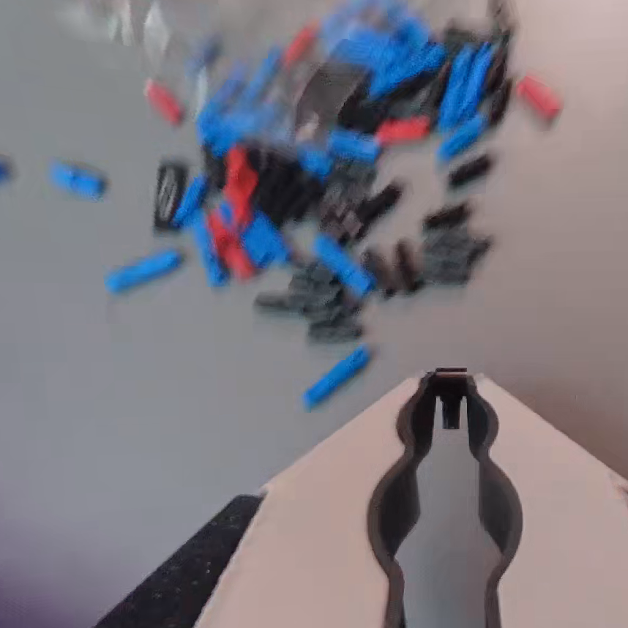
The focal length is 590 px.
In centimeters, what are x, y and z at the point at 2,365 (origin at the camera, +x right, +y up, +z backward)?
(-9.7, -2.2, -22.4)

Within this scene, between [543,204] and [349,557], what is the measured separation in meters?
0.144

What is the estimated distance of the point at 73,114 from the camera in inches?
9.76

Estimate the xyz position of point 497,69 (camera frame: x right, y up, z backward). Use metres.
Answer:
(0.061, 0.075, -0.201)

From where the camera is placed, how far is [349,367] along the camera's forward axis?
183mm

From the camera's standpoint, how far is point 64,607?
0.190 meters

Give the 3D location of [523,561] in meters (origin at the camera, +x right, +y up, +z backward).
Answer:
(0.029, -0.035, -0.073)

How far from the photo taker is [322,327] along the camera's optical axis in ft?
0.626

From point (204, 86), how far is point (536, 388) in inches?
5.98

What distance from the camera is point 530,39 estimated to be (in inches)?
8.09

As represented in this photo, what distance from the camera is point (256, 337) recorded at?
0.201m

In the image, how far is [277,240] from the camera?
20.4 centimetres

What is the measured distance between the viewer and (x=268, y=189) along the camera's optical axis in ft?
0.690

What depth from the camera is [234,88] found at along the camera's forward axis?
23.1 centimetres
